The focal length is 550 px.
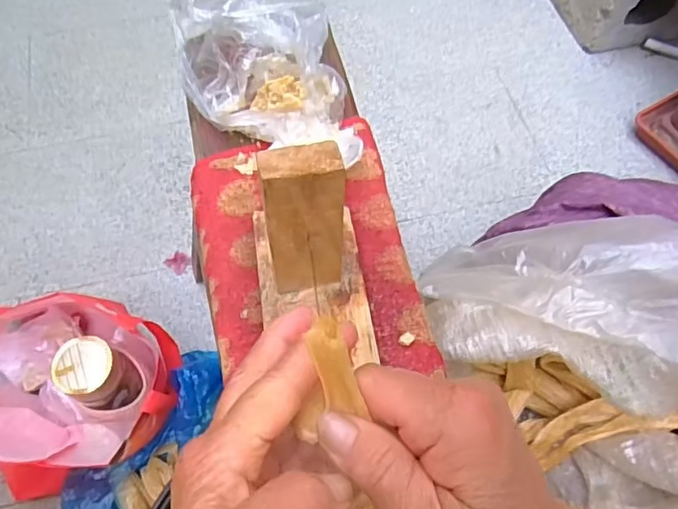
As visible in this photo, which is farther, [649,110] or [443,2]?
[443,2]

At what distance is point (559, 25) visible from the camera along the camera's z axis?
1.14m

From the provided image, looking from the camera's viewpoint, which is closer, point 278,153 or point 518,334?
point 278,153

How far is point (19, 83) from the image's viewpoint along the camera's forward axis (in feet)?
3.48

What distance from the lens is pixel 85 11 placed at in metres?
1.17

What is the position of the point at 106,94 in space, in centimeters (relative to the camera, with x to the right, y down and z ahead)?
(-44.9, -30.8, 105.1)

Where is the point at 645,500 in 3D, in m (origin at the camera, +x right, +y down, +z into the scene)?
(0.291, 0.234, 0.540)

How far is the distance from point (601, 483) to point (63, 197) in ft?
2.94

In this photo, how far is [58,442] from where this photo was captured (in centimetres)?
65.9

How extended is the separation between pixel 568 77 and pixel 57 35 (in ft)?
3.38

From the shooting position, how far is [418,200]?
3.127 feet

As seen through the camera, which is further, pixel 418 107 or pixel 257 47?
pixel 418 107

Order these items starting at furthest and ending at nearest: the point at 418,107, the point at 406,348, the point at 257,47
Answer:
the point at 418,107, the point at 257,47, the point at 406,348

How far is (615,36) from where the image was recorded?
1.07 m

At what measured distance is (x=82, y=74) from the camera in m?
1.08

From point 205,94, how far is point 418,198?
1.837ft

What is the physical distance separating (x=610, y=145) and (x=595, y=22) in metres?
0.24

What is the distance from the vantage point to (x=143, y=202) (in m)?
0.93

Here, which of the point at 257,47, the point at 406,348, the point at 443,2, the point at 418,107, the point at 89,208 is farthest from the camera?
the point at 443,2

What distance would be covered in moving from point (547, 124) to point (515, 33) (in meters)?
0.23

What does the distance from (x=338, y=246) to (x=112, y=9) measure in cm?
108.4

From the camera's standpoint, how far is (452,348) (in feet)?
1.53

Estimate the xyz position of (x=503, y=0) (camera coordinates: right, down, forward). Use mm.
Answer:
(339, -525, 1172)
